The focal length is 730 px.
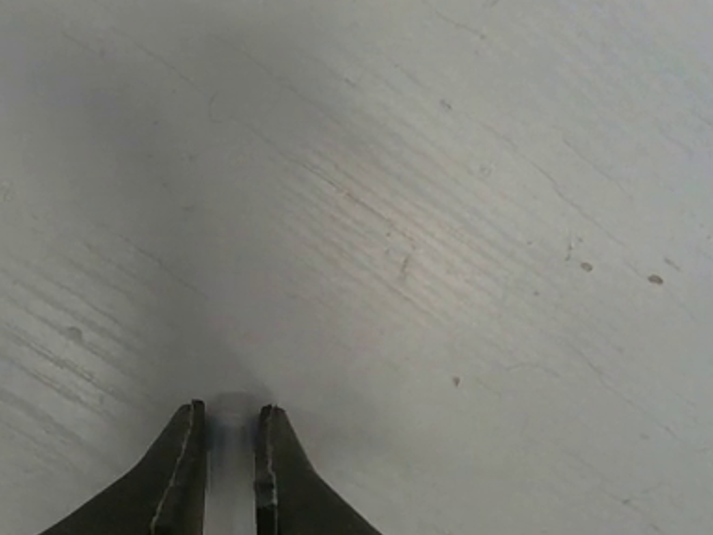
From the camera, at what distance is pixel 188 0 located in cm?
13.1

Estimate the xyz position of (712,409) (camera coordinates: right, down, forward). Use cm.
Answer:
(7.7, 3.1, 16.6)

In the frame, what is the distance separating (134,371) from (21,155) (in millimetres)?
46

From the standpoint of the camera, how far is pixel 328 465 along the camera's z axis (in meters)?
0.15

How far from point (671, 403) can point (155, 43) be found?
12.9 cm

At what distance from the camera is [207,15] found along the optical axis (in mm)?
132

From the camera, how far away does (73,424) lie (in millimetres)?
141

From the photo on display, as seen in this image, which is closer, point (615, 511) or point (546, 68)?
point (546, 68)

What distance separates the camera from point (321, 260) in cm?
14.4

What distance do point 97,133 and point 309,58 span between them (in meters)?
0.04

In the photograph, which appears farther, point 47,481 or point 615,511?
point 615,511

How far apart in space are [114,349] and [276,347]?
32 millimetres

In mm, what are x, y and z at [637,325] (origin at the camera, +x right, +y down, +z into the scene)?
(58, 12, 159)

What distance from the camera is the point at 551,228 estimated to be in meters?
0.15

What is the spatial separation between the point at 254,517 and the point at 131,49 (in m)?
0.10

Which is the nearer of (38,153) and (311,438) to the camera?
(38,153)

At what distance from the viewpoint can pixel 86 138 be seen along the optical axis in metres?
0.13

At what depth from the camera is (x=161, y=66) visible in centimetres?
13.2

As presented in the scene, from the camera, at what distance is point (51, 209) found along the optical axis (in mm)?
133

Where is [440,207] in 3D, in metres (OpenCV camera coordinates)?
(0.016, -0.011, 0.147)

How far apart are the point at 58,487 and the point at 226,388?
0.136 ft
